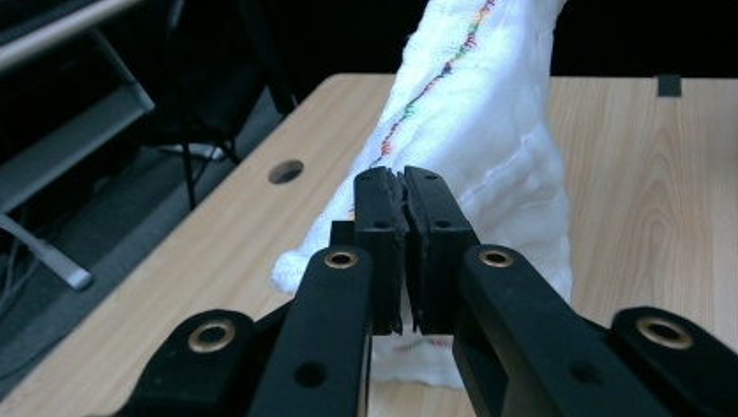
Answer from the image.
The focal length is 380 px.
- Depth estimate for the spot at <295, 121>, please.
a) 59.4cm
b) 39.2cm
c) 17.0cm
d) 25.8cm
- a)
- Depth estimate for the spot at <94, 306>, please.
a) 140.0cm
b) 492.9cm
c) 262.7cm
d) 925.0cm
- a)
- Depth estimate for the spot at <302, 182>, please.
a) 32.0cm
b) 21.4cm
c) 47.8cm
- c)
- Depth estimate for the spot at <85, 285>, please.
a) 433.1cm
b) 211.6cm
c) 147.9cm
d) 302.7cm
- c)
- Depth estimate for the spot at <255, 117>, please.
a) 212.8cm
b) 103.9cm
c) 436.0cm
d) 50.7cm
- a)
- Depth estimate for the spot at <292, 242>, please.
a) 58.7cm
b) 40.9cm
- b)
